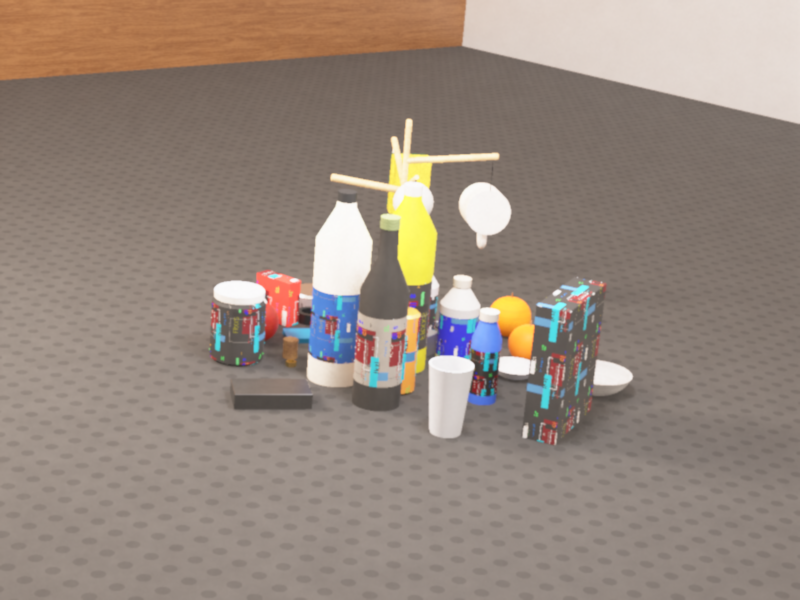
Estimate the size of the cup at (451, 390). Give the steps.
Actual size ≈ 12.0 cm
Opposite edges: (451, 357), (451, 437)
Apparent size = 437 - 357 = 80 px
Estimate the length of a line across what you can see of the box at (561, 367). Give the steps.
Actual size ≈ 26.3 cm
Opposite edges: (552, 444), (573, 278)
Apparent size = sqrt((573 - 552)^2 + (444 - 278)^2) = 167 px
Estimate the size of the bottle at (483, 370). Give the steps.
Actual size ≈ 15.6 cm
Opposite edges: (480, 404), (490, 308)
Apparent size = sqrt((490 - 480)^2 + (404 - 308)^2) = 97 px
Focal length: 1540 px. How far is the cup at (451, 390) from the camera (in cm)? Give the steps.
Distance from the camera = focal length * actual size / apparent size = 1540 * 12.0 / 80 = 231.0 cm
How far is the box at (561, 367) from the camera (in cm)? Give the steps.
Distance from the camera = focal length * actual size / apparent size = 1540 * 26.3 / 167 = 242.5 cm
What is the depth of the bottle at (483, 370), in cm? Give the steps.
Distance from the camera = focal length * actual size / apparent size = 1540 * 15.6 / 97 = 247.7 cm
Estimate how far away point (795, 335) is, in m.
2.896
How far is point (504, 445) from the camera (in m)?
2.289
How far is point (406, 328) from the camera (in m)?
2.366
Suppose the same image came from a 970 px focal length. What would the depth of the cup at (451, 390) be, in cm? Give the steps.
Distance from the camera = focal length * actual size / apparent size = 970 * 12.0 / 80 = 145.5 cm
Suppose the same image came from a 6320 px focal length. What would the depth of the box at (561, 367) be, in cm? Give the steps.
Distance from the camera = focal length * actual size / apparent size = 6320 * 26.3 / 167 = 995.3 cm
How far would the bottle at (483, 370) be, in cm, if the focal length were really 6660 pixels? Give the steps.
Distance from the camera = focal length * actual size / apparent size = 6660 * 15.6 / 97 = 1071.1 cm
